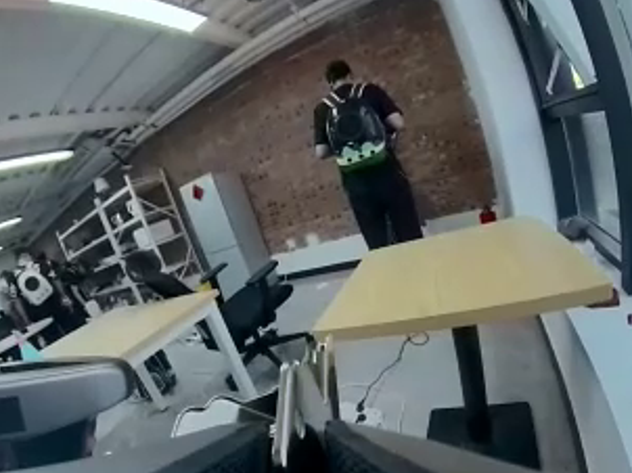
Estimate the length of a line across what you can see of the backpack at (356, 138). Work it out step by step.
Physical size ~ 42.9 cm
Opposite edges: (344, 100), (366, 166)
Size in the image = sqrt((366 - 344)**2 + (166 - 100)**2) = 70 px
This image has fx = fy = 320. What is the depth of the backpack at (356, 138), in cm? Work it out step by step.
Depth = focal length * physical size / size in the image = 320 * 42.9 / 70 = 196.1 cm
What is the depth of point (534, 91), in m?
1.44
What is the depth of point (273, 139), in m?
3.49
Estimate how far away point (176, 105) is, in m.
3.48
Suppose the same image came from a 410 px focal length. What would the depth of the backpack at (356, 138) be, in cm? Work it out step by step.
Depth = focal length * physical size / size in the image = 410 * 42.9 / 70 = 251.3 cm
